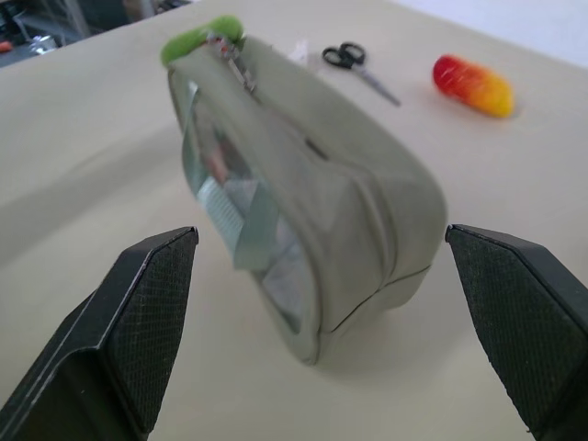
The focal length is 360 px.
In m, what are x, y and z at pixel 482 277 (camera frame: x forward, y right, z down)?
(0.086, 0.046, 0.014)

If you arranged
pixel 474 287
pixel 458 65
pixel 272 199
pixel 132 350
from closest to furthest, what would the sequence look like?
pixel 132 350 → pixel 474 287 → pixel 272 199 → pixel 458 65

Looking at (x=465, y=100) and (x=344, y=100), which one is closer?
(x=344, y=100)

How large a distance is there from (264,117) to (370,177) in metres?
0.069

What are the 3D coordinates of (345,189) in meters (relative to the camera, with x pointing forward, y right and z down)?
(0.180, 0.028, -0.015)

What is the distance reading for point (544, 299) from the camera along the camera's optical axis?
0.065 m

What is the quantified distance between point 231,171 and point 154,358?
165 millimetres

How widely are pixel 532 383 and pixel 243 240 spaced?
0.568ft

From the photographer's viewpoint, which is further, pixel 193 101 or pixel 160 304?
pixel 193 101

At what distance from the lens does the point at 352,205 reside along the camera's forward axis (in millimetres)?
180

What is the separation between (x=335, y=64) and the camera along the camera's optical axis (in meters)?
0.556

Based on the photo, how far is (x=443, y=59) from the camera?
472 millimetres

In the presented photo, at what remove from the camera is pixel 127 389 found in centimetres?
6.2

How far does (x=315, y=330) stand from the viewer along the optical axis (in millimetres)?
207

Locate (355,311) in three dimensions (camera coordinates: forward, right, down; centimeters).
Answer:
(20.7, 3.7, 5.2)

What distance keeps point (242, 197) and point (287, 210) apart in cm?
5.6

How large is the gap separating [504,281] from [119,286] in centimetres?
7.7

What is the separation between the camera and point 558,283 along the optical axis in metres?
0.065

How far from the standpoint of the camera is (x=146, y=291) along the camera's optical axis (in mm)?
69

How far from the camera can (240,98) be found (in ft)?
0.703

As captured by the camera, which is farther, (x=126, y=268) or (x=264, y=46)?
(x=264, y=46)

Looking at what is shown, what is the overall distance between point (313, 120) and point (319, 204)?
0.050 metres

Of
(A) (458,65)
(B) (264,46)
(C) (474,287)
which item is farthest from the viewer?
(A) (458,65)
